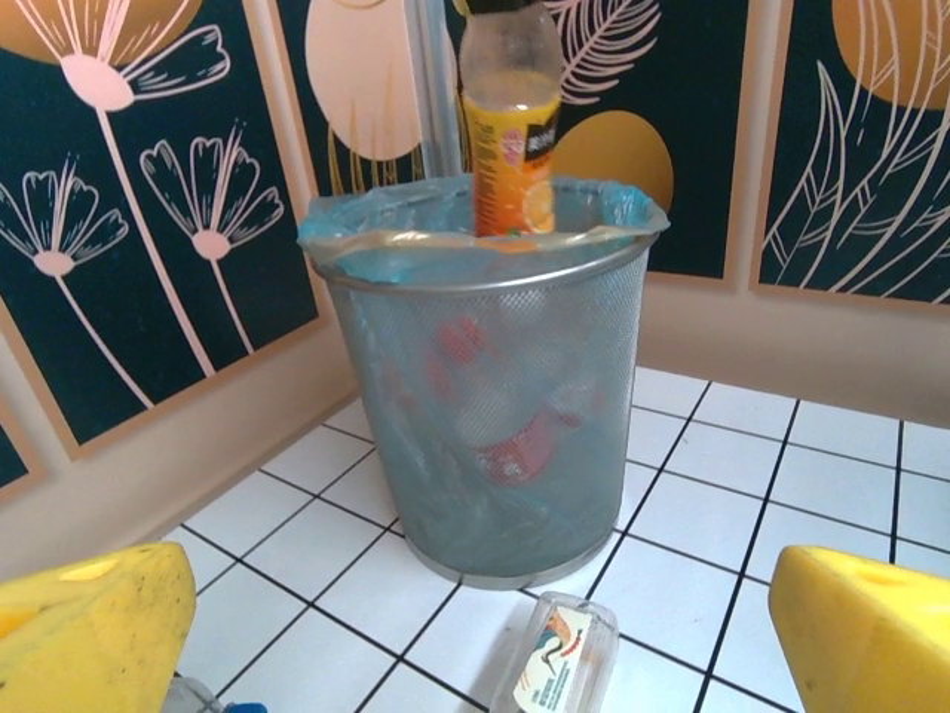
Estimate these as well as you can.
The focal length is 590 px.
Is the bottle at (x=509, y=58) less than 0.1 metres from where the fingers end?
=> nope
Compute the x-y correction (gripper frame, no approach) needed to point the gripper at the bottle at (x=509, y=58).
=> right 0.018 metres, up 0.078 metres
